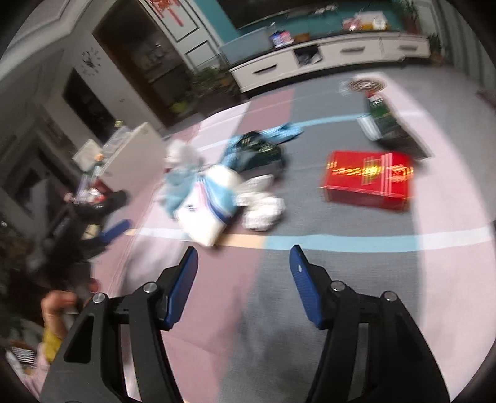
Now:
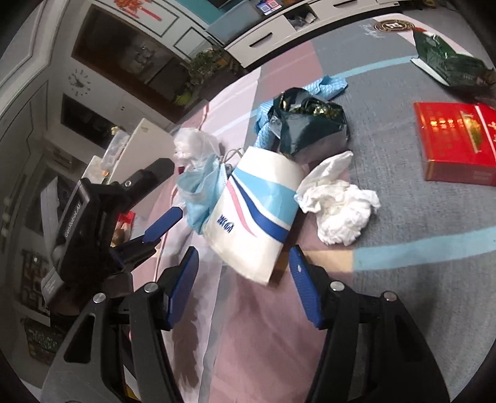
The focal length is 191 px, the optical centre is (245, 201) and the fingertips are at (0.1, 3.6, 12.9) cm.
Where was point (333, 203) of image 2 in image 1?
[255, 203]
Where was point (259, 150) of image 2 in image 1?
[221, 167]
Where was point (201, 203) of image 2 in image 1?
[178, 195]
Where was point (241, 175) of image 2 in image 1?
[206, 181]
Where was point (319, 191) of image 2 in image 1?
[248, 195]
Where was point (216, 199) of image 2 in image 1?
[188, 193]
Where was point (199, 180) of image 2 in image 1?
[180, 180]
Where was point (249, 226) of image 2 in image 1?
[205, 210]
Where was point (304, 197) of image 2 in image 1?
[239, 197]
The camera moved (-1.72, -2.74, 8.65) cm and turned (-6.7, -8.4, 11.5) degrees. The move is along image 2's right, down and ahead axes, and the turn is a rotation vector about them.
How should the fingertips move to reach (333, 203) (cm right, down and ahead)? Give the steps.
In image 1: (255, 203)
Lens distortion: too large to triangulate
Estimated depth ≈ 11.3 cm
Right of the camera ≈ 5.6 cm
Down from the camera ≈ 0.1 cm
From the fingertips = (right, down, depth) − fingertips = (5.6, 0.1, 11.3) − (0.1, 3.6, 12.9) = (5.5, -3.5, -1.6) cm
Is that point where the fingertips would close? no
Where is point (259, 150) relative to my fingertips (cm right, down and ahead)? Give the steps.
In image 1: (221, 167)
Lens distortion: small
With the camera's turn undone = (221, 167) rotated by (6.7, 8.4, -11.5) degrees = (240, 147)
Shift in x = 240 − 259 = -19 px
Pixels from centre = 240 − 245 = -5 px
Depth = (focal length × move right − pixels from centre × move ahead) / shift = (191 × (-1.72) − (-5) × 8.65) / (-19) = (-328.52 − (-43.25)) / (-19) = -285.27 / (-19) = 15.0 cm
Right of the camera = (x − centre x) × depth / focal length = (259 − 245) × 15.0 / 191 = 1.1 cm
Down from the camera = (y − centre y) × depth / focal length = (150 − 201) × 15.0 / 191 = -4.0 cm
From the fingertips = (right, down, depth) − fingertips = (1.1, -4.0, 15.0) − (0.1, 3.6, 12.9) = (1.0, -7.6, 2.1) cm
Is that point where the fingertips would close? no
